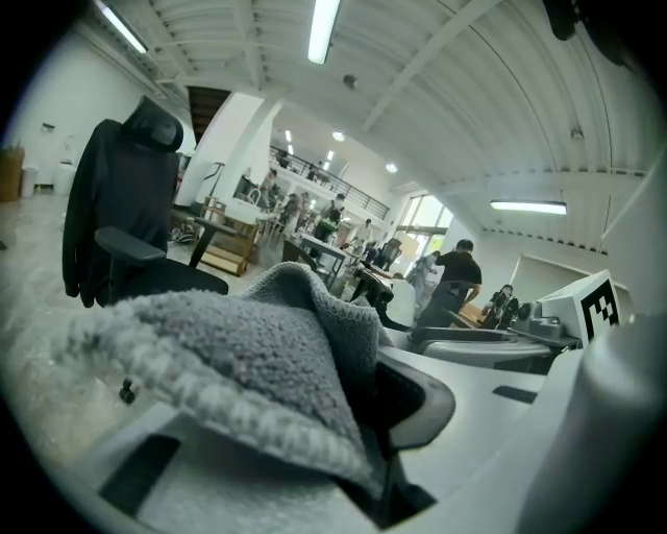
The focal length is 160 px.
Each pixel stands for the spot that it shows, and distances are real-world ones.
Going straight from point (467, 180) to point (265, 217) covers 3.4 m.
Point (470, 229) is at a depth of 3.3 m.
The distance from point (248, 130) to point (426, 131) is 2.6 m.
The distance between the lens and point (394, 195) is 4.9 m.
The distance between the lens and point (426, 131) is 1.7 m.
Point (467, 180) is at a depth of 2.2 m.
The real-world distance between point (394, 195) and point (240, 138) is approximately 4.6 m.
Point (248, 130) appears at a camera distance of 1.7 m.
